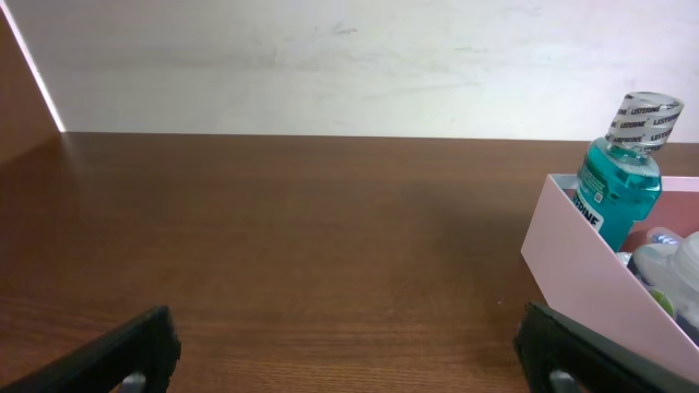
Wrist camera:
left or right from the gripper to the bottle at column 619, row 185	right
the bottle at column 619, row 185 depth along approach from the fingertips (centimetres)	14.8
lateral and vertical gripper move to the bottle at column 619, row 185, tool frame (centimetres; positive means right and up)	[18.3, -2.5]
